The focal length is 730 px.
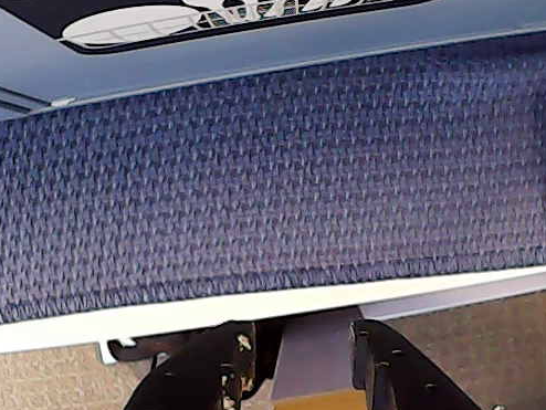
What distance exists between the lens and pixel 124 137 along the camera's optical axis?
0.34 metres

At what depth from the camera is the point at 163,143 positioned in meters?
0.34

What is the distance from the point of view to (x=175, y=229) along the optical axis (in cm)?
34.3

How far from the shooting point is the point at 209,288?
0.34 m

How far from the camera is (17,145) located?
0.34 m

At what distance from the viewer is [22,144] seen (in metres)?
0.34

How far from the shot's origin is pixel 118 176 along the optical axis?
339mm

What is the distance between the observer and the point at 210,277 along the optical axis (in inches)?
13.58

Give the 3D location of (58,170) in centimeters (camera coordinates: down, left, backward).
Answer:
(-1.6, 10.1, -33.9)

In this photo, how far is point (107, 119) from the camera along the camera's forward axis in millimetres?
336
